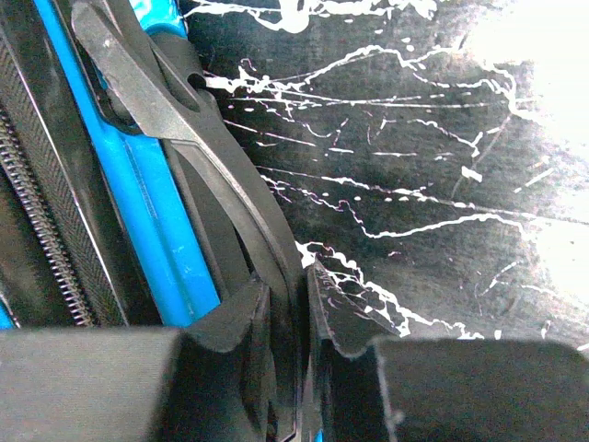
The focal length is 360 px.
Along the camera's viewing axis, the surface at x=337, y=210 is 7.3 inches out.
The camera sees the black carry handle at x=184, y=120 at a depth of 4.3 inches.
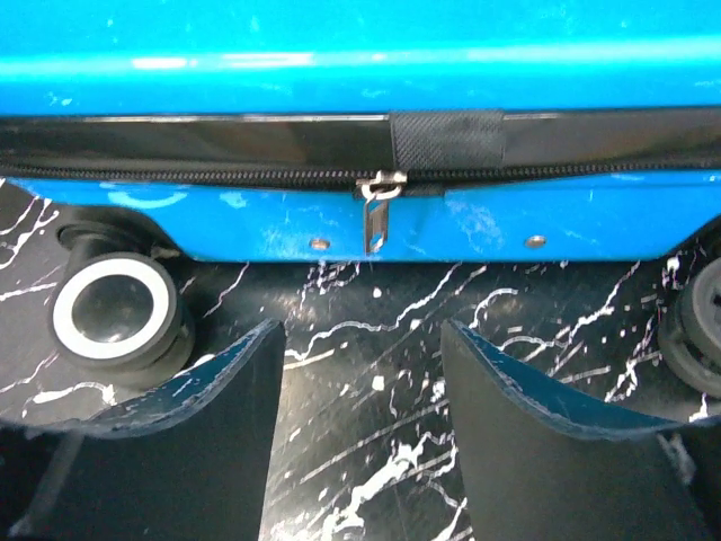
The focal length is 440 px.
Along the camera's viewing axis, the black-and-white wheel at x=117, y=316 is 7.6 inches out.
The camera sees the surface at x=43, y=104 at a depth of 4.8 inches.
